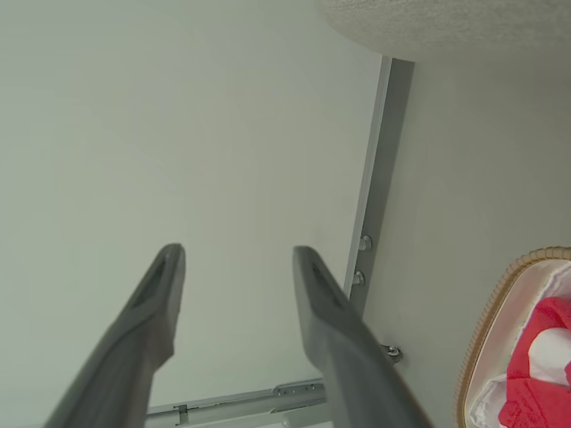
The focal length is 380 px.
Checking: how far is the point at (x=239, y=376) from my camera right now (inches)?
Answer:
about 38.5 in
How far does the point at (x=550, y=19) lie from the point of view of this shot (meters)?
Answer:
about 0.187 m
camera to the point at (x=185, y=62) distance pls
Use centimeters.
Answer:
about 63.0 cm
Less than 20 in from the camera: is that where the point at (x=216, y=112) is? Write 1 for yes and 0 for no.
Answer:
0
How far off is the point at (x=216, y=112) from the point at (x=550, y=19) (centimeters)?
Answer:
about 55.5 cm
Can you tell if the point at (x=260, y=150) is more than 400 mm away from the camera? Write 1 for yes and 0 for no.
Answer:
1
